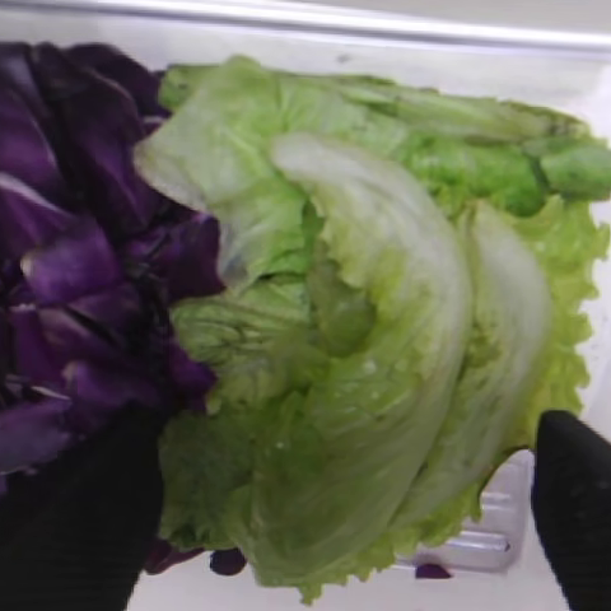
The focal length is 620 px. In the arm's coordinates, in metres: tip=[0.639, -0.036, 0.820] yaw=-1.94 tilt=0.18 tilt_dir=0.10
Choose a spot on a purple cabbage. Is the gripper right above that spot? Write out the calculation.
Purple cabbage: at (41, 255)
Spot straight below the gripper: (349, 444)
Gap right in the image ≈ -0.065 m
Gap up in the image ≈ 0.036 m
Image right, in the arm's axes = (cos(yaw), sin(yaw)) = (cos(-1.94), sin(-1.94)) = (-0.361, -0.933)
Image up, in the arm's axes = (-sin(yaw), cos(yaw)) = (0.933, -0.361)
Move = gap right * image right + gap up * image up = -0.065 * (-0.361, -0.933) + 0.036 * (0.933, -0.361) = (0.057, 0.048) m
Goal = tip + move = (0.639, -0.036) + (0.057, 0.048) = (0.696, 0.012) m
Distance to move = sqrt(0.057^2 + 0.048^2) = 0.075 m
Lined up (within 0.02 m)? 0.075 >= 0.02, so no
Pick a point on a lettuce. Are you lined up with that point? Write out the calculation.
Lettuce: at (358, 369)
Spot straight below the gripper: (349, 444)
Gap right in the image ≈ 0.001 m
Gap up in the image ≈ 0.014 m
Image right, in the arm's axes = (cos(yaw), sin(yaw)) = (cos(-1.94), sin(-1.94)) = (-0.361, -0.933)
Image up, in the arm's axes = (-sin(yaw), cos(yaw)) = (0.933, -0.361)
Move = gap right * image right + gap up * image up = 0.001 * (-0.361, -0.933) + 0.014 * (0.933, -0.361) = (0.013, -0.006) m
Goal = tip + move = (0.639, -0.036) + (0.013, -0.006) = (0.652, -0.042) m
Distance to move = sqrt(0.013^2 + (-0.006)^2) = 0.014 m
Lined up (within 0.02 m)? 0.014 < 0.02, so yes
